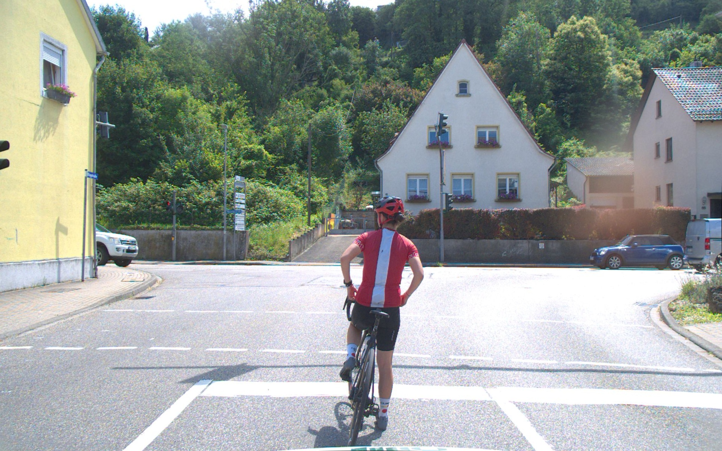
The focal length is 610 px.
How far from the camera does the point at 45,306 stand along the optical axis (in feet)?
37.2

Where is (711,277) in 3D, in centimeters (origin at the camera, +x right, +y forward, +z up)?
(716, 1262, -109)

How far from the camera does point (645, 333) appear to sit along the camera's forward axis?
8.96 m

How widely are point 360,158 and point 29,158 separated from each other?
171 feet

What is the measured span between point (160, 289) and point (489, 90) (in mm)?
24916

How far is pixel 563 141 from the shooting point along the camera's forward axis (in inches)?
2353

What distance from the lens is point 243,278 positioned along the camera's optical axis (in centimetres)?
1770

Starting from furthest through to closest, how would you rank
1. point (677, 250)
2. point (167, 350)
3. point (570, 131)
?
point (570, 131)
point (677, 250)
point (167, 350)

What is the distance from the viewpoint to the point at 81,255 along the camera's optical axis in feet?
53.3

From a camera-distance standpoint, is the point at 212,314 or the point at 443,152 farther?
the point at 443,152

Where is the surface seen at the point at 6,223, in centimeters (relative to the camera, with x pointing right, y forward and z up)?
(-782, 1316, -3)

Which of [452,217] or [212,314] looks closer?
[212,314]

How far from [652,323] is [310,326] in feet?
18.4

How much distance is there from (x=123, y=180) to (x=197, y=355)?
3686 centimetres

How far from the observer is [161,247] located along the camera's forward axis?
3131cm

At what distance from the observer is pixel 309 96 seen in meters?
77.6

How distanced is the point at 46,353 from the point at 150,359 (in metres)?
1.43

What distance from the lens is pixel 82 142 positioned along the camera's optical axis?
16.3m

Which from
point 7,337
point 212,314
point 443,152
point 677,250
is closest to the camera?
point 7,337

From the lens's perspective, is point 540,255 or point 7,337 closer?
point 7,337

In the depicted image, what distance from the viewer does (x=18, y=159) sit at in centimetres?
1357

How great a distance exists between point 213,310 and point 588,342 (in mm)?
6341

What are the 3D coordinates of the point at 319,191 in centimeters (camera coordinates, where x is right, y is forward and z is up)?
(-378, 4852, 233)
